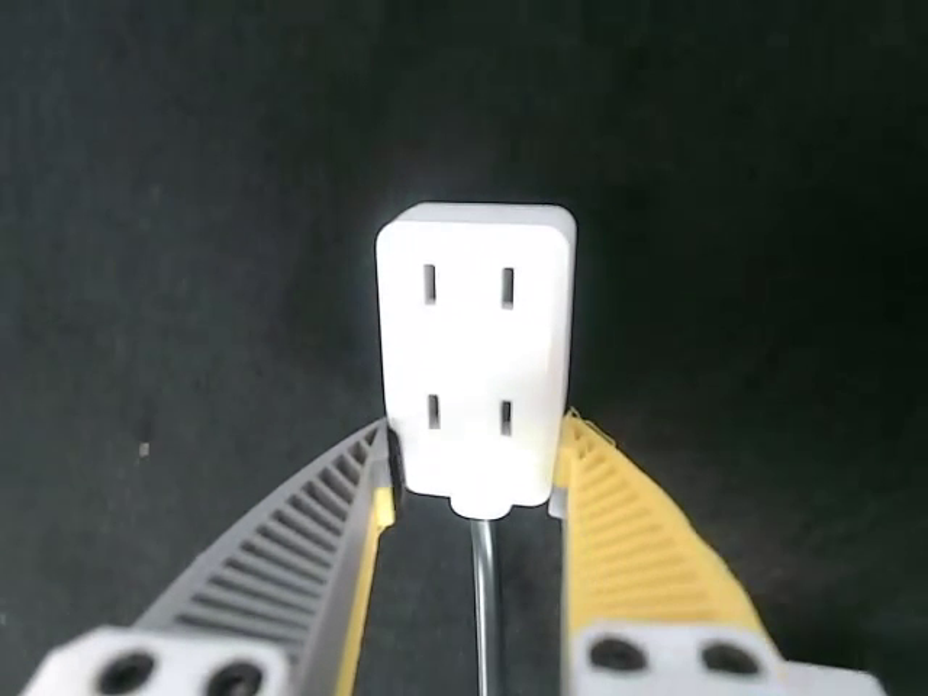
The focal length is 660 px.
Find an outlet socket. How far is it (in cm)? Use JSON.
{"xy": [477, 341], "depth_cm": 10.2}
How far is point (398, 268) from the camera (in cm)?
10.0
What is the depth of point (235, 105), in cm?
12.1
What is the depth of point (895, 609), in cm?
13.0
